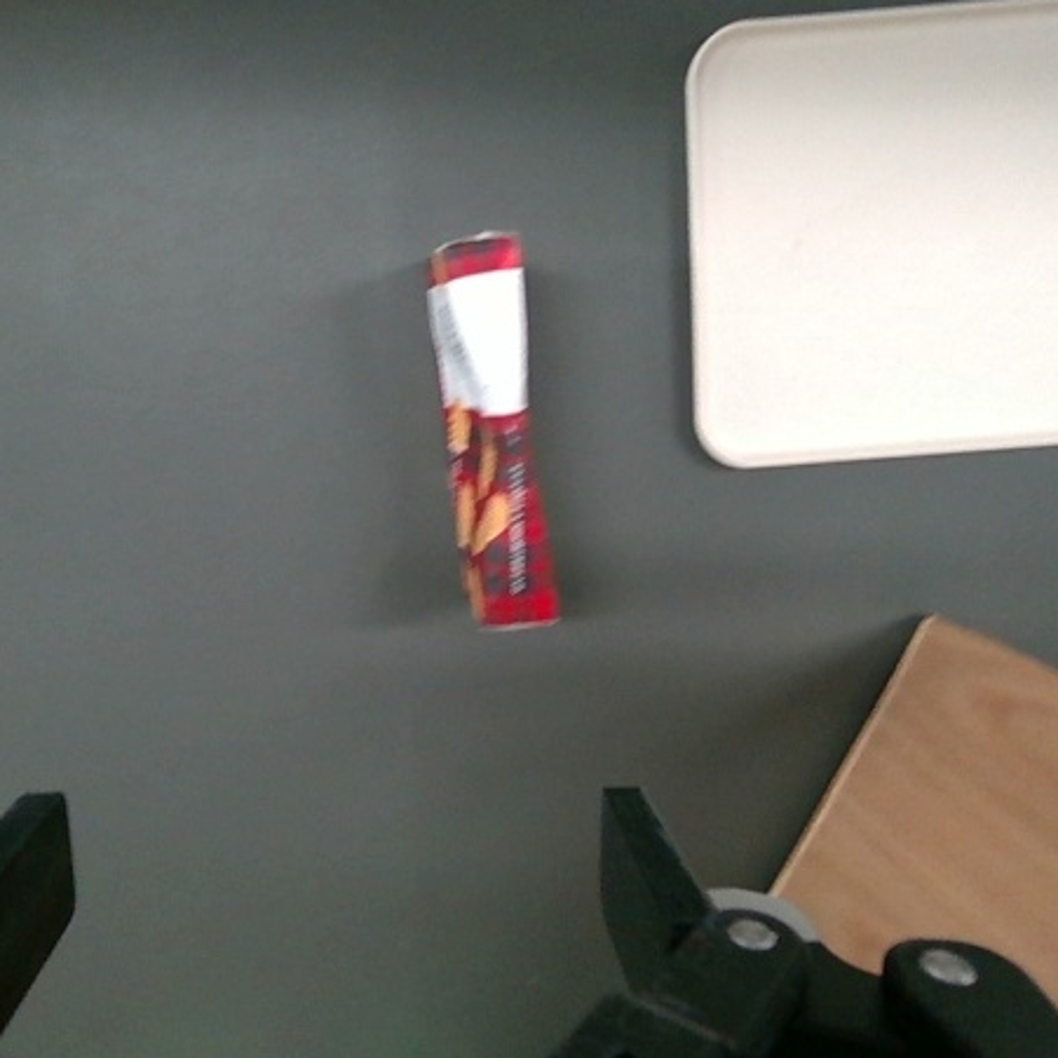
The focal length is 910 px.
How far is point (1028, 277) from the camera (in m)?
0.562
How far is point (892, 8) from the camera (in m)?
0.537
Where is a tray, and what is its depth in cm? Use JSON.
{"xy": [920, 226], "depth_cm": 55.8}
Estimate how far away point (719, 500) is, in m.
0.591
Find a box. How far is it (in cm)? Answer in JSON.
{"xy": [496, 428], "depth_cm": 48.1}
